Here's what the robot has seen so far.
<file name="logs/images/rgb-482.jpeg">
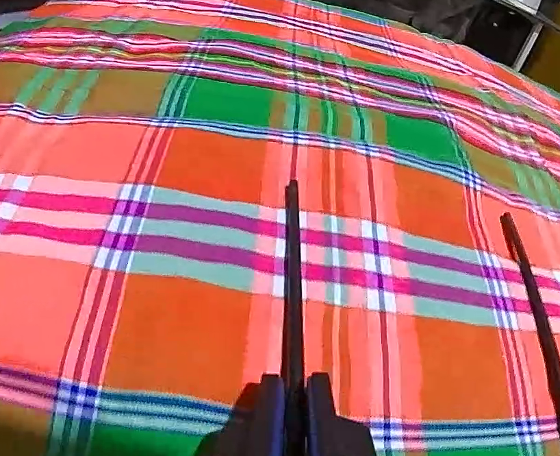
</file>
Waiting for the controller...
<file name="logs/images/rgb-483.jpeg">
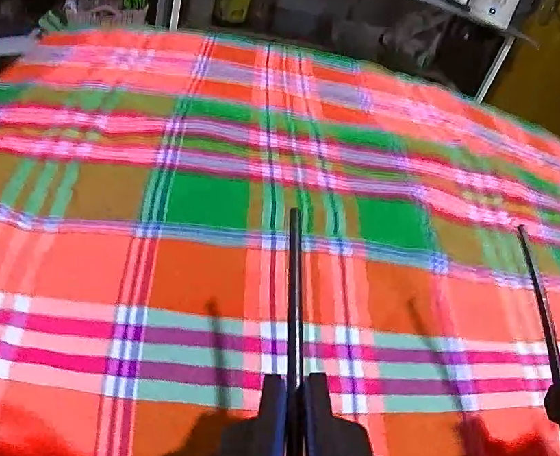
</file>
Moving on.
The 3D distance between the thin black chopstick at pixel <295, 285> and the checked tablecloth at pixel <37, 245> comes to 0.13 meters.
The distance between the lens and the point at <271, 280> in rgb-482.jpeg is 0.15 meters.
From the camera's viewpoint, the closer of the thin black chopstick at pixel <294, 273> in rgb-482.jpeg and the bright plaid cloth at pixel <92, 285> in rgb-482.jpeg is the bright plaid cloth.
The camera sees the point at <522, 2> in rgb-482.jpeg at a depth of 0.98 meters.
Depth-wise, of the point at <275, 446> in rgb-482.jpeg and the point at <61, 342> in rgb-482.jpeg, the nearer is the point at <275, 446> in rgb-482.jpeg.
